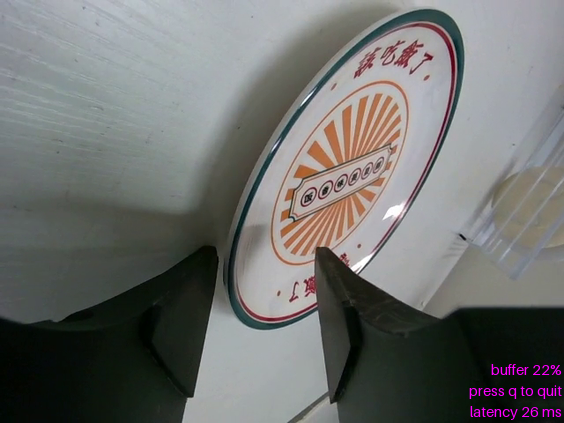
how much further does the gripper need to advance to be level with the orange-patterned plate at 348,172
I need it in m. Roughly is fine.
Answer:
Around 0.05 m.
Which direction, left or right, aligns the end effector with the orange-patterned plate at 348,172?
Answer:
Right.
